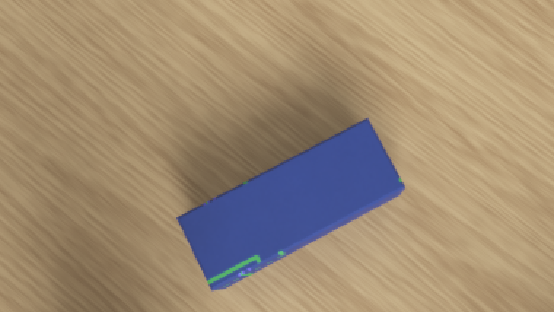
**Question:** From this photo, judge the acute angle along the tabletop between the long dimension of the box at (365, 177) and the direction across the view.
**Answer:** about 27 degrees

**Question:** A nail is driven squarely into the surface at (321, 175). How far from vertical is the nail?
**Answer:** about 0 degrees

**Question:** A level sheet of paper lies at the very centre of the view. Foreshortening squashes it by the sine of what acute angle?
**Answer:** about 81 degrees

